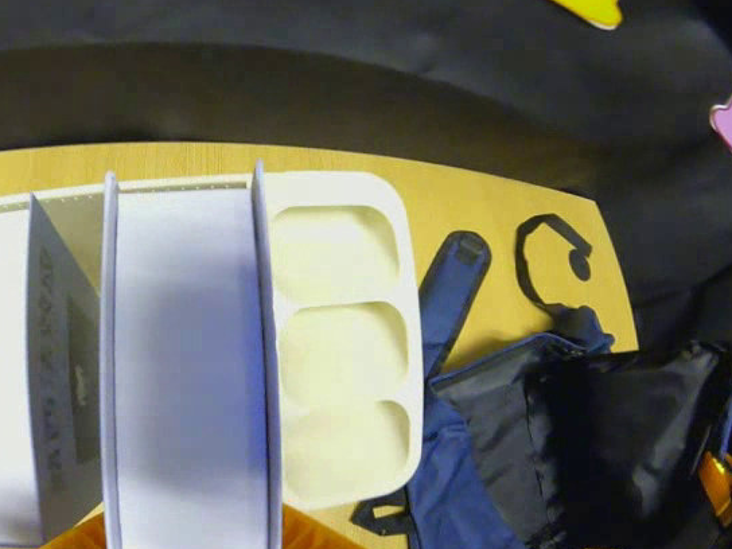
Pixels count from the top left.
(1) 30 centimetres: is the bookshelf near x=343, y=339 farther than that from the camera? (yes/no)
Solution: no
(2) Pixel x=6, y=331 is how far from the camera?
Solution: 10.4 centimetres from the camera.
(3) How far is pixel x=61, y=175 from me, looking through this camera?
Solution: Approximately 32.8 centimetres.
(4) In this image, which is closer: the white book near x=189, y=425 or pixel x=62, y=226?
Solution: The white book near x=189, y=425, by the look of it.
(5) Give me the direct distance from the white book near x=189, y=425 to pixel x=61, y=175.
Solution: Looks like 37.9 centimetres.
